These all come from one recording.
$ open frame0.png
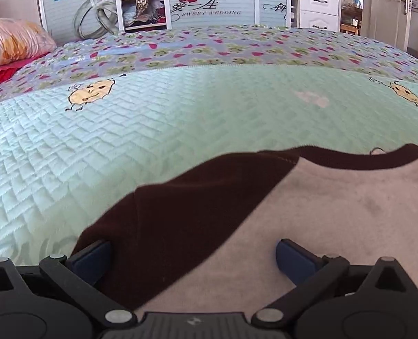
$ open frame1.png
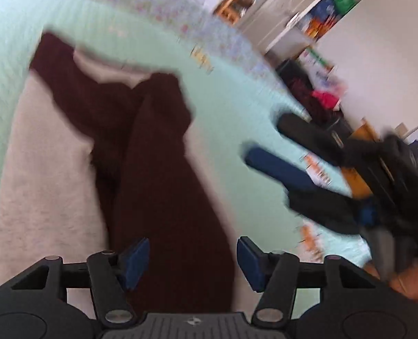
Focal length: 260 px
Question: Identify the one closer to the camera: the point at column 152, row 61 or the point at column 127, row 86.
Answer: the point at column 127, row 86

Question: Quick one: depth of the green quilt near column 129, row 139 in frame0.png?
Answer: approx. 24.5 centimetres

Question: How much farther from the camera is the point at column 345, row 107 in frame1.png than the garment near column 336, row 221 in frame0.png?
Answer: 181.7 centimetres

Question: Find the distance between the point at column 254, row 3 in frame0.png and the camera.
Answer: approx. 165.8 centimetres

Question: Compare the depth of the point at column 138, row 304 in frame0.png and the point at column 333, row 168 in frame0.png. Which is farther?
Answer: the point at column 333, row 168 in frame0.png

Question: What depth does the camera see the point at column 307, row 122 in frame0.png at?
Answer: approx. 26.6 centimetres

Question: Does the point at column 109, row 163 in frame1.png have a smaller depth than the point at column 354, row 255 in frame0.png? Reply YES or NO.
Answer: NO

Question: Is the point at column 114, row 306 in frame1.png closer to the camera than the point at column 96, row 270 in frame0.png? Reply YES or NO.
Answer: YES

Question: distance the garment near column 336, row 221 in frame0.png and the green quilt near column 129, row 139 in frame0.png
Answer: approx. 19.7 centimetres

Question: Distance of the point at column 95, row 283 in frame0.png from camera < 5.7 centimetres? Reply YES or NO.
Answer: NO

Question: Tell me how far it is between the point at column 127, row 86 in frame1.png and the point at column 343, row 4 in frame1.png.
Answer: approx. 279.8 centimetres

